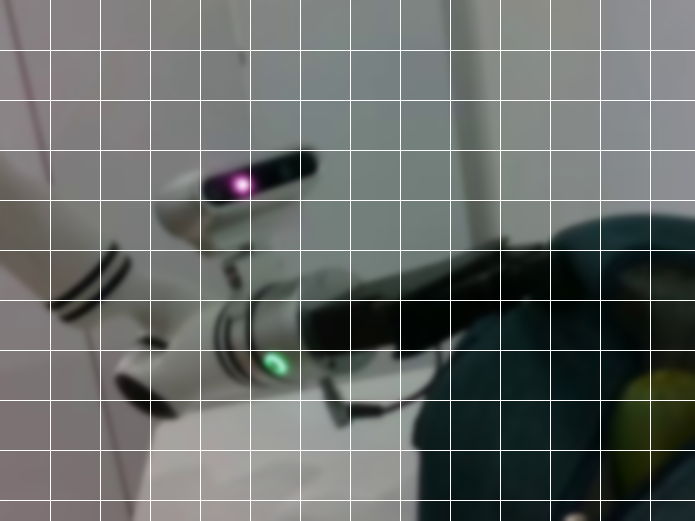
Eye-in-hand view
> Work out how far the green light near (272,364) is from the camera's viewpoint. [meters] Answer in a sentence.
The depth is 0.428 metres.
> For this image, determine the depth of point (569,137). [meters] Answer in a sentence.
I'd say 1.016 metres.
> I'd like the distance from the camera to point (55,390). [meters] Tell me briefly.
1.454 metres or so.
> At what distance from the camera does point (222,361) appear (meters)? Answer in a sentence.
I'd say 0.464 metres.
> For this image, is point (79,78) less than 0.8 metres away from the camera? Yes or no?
No
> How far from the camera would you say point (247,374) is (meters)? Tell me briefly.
Somewhere near 0.453 metres.
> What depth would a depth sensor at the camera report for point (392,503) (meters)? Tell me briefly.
Roughly 0.580 metres from the viewpoint.
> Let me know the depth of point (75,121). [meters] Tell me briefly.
About 1.252 metres from the camera.
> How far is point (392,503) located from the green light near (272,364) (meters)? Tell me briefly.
Roughly 0.208 metres.
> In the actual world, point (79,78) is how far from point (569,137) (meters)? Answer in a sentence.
They're about 0.735 metres apart.
